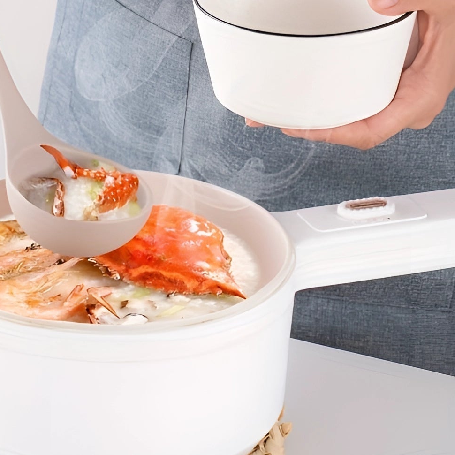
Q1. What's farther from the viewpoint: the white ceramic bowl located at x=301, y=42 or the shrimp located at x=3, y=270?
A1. The shrimp

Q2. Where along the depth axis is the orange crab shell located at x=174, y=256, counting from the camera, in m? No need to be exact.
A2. 0.75 metres

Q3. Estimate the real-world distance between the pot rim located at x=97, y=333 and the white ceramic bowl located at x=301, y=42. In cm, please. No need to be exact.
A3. 17 centimetres

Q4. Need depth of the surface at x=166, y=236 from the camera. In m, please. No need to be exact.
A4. 0.76 metres

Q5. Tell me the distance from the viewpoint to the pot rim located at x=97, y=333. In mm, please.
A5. 665 millimetres

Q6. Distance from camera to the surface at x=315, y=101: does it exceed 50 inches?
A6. No

